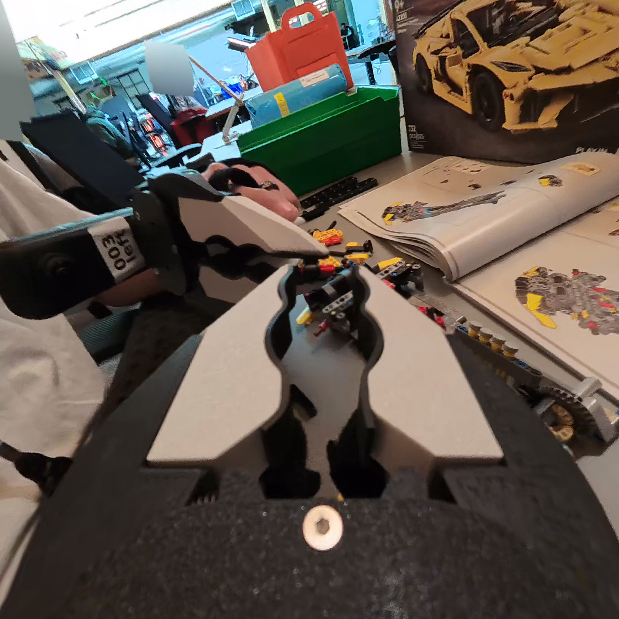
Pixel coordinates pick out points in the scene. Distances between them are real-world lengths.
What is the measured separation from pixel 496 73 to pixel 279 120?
44.2cm

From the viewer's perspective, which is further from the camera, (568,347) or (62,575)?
(568,347)

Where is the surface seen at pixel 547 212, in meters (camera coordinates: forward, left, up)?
(0.268, -0.206, 0.084)

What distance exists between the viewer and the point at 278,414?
7.2 cm

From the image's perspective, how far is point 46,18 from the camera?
15.035 feet

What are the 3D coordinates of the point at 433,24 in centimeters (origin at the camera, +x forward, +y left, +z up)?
(40.8, -16.2, 37.0)

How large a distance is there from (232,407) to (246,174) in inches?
6.68

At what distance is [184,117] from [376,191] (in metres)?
3.09

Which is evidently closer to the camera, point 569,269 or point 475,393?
point 475,393

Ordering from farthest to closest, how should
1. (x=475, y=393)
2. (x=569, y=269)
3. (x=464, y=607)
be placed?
(x=569, y=269) > (x=475, y=393) > (x=464, y=607)

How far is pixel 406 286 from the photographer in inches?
11.67

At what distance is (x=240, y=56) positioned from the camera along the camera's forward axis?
190.16 inches

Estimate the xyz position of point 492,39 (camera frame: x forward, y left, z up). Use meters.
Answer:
(0.355, -0.209, 0.308)

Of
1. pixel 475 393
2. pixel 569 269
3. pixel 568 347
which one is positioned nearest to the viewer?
pixel 475 393

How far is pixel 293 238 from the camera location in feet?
0.52

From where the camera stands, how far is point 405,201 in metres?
0.43

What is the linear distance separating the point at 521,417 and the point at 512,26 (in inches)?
17.78

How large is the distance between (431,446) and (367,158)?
59.0cm

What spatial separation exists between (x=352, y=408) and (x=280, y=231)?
0.13 metres

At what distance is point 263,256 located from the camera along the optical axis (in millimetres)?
198

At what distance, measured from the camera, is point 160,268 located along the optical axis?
0.24 metres

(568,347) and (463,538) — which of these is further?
(568,347)

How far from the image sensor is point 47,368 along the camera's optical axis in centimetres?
29.8
